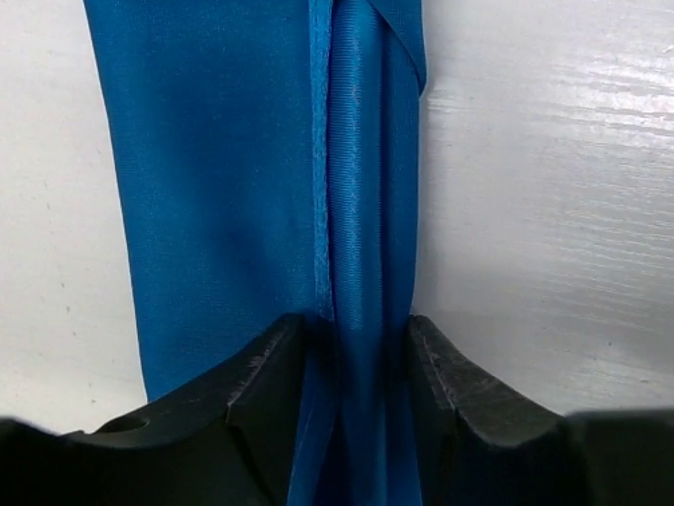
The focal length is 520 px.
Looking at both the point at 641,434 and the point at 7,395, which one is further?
the point at 7,395

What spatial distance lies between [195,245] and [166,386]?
0.049m

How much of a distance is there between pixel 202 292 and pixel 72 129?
6.5 cm

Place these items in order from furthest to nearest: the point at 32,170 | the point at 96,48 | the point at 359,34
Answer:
the point at 32,170 > the point at 96,48 > the point at 359,34

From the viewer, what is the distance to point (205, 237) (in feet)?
0.514

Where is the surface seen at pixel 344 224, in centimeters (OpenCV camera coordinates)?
(0.2, -0.7, 13.2)

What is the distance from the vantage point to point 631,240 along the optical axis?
5.07 inches

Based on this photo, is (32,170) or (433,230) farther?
(32,170)

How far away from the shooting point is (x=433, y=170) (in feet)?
0.458

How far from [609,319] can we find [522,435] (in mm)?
86

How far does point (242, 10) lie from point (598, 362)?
0.133m

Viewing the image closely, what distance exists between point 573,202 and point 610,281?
0.023m

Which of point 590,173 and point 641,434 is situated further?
point 590,173

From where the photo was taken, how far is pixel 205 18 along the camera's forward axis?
14.1 centimetres

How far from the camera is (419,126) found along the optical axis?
13.8 centimetres

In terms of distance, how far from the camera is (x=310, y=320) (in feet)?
0.493

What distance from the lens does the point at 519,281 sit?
0.139 meters

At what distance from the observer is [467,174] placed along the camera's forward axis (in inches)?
5.41

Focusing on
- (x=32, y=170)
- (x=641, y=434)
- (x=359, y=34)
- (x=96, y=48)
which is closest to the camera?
(x=641, y=434)

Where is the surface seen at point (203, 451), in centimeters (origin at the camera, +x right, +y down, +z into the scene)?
(-1.7, 2.5, 6.6)

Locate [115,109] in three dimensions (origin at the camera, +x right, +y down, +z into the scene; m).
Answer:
(-0.063, -0.041, 0.155)

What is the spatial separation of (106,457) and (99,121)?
14.4cm

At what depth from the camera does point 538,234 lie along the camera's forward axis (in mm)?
135
